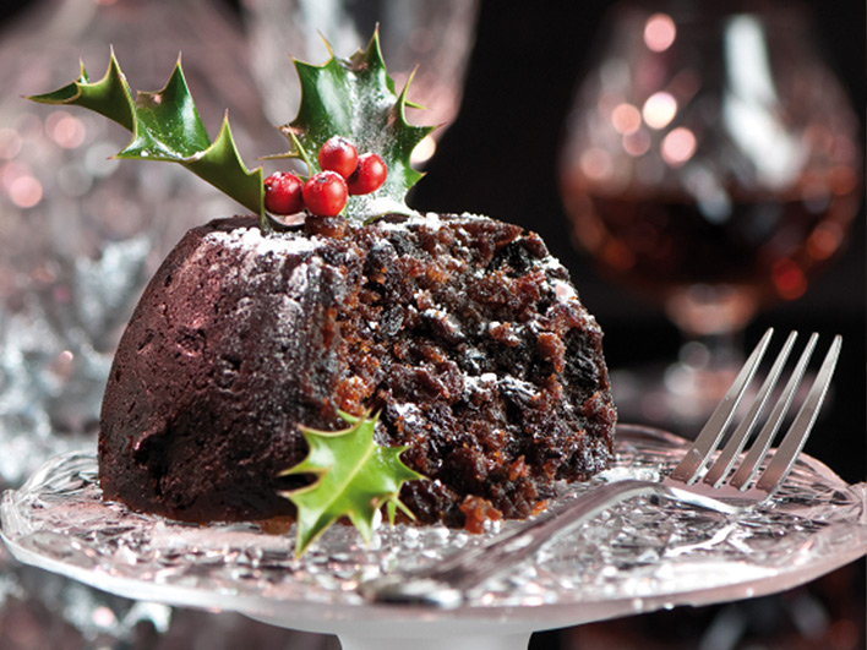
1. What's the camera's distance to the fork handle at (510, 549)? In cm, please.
Looks like 40.8 cm.
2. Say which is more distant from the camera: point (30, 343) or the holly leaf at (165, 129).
Point (30, 343) sits farther back.
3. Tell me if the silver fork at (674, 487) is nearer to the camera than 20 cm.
nope
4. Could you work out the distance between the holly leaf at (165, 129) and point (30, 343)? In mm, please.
Roughly 234 mm in a straight line.
